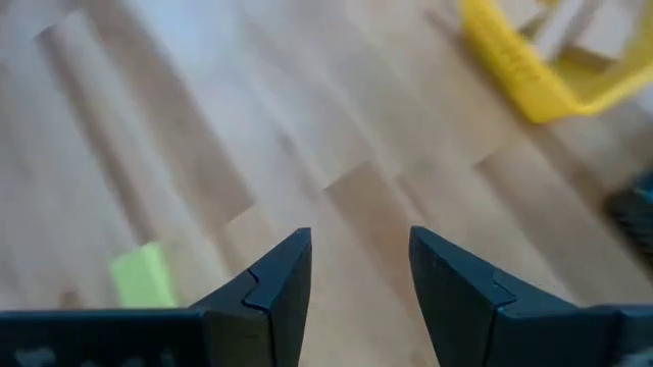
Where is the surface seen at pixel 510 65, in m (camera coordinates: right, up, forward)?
(0.110, 0.073, 0.199)

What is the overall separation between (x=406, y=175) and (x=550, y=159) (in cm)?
9.8

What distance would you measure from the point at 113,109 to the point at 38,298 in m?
0.147

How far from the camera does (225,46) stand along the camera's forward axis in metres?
0.255

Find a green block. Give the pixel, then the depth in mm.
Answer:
[143,277], 216 mm

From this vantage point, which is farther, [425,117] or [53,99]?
[53,99]

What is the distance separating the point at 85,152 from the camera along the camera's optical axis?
25.0 cm

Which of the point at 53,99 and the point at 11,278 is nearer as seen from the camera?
the point at 11,278

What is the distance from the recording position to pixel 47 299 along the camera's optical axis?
9.21 inches

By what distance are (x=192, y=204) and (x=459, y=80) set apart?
212mm

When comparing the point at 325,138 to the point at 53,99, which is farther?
the point at 53,99

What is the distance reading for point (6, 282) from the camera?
0.238 metres

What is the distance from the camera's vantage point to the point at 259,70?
0.249 metres

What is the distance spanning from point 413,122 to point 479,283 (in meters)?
0.181

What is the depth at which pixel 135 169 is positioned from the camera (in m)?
0.245

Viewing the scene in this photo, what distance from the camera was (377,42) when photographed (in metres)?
0.246

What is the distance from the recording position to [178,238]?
23.4cm

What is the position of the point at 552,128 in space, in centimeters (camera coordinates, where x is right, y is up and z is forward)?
(15.3, 3.9, 22.6)
